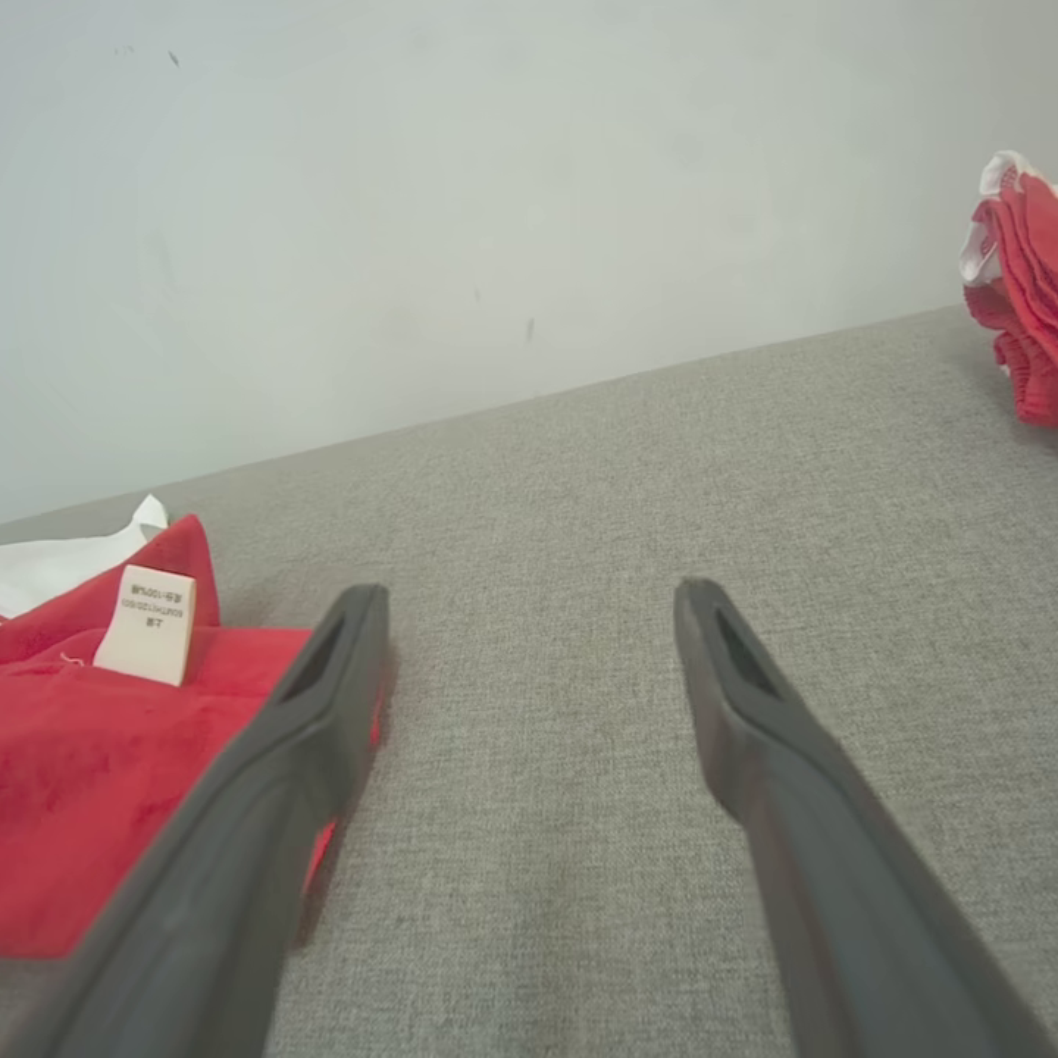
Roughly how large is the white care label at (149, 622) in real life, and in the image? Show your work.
Physical span: about 3.1 cm
Endpoints: (137, 674), (161, 571)
Span in pixels = sqrt((161 - 137)^2 + (674 - 571)^2) = 106 px
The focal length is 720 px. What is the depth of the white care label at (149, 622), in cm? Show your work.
Distance = focal length * physical span / span in pixels = 720 * 3.1 / 106 = 21.1 cm
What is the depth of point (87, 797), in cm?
18.5
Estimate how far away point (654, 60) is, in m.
0.462
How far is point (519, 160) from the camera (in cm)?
50.2
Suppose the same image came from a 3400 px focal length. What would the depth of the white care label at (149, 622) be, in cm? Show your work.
Distance = focal length * physical span / span in pixels = 3400 * 3.1 / 106 = 99.4 cm
